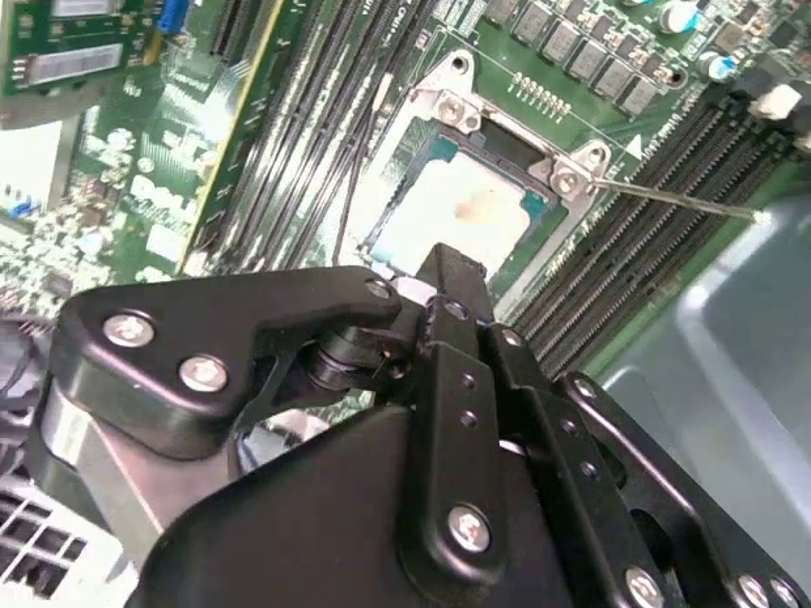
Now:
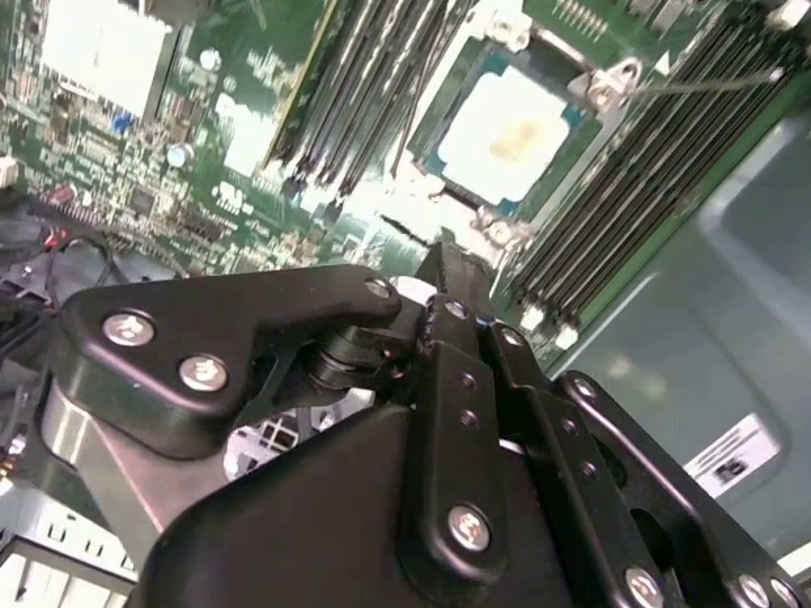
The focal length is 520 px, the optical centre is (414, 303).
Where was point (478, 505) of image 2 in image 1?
on the gripper
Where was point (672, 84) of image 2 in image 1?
[646, 170]
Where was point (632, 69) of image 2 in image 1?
[600, 153]
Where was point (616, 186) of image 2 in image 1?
[586, 275]
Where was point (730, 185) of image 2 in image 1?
[712, 274]
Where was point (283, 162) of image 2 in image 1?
[208, 254]
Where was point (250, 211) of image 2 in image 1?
hidden
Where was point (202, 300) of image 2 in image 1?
on the gripper
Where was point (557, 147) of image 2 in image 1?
[519, 234]
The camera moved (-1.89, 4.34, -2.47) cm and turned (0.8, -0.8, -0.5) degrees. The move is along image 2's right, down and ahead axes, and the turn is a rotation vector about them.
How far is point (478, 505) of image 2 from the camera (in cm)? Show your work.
In image 1: it moves with the camera, so can't triangulate
Estimated depth ~ 6.9 cm
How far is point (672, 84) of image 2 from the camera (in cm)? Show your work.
In image 1: (646, 170)
Lens distortion: small
Corrected for the turn = (646, 170) rotated by (-0.8, 0.8, 0.5) degrees = (655, 179)
Shift in y = 179 - 84 = 95 px
Pixels from centre = 179 - 303 = -124 px
Depth = (focal length * move down - pixels from centre * move ahead) / shift = (520 * 4.34 - (-124) * (-2.47)) / 95 = (2256.8 - 306.28) / 95 = 1950.52 / 95 = 20.5 cm
